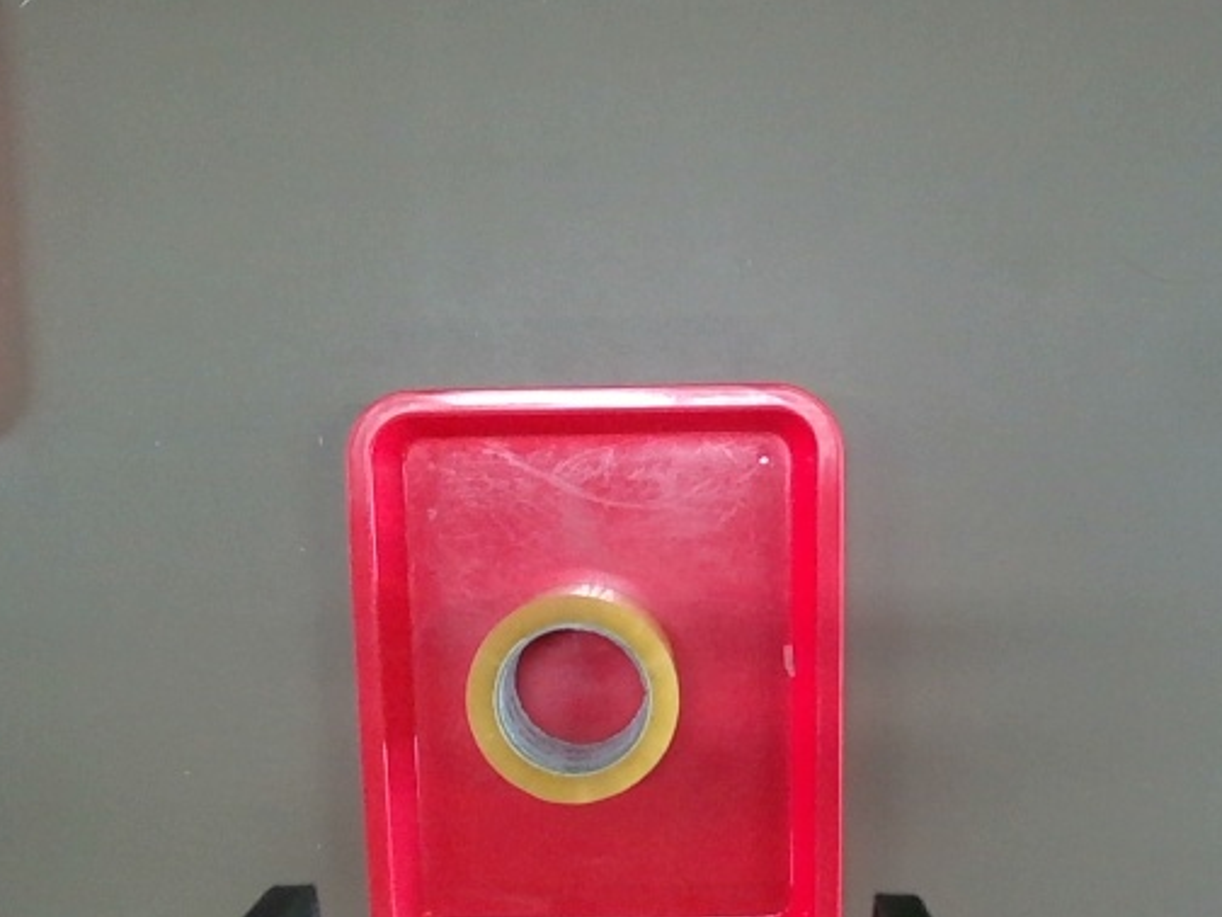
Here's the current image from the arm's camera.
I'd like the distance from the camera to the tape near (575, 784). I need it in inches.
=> 19.6 in.
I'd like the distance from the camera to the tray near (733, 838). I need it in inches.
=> 21.6 in.
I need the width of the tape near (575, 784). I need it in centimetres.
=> 10.9 cm.
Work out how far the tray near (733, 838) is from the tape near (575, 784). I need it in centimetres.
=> 11.0 cm.
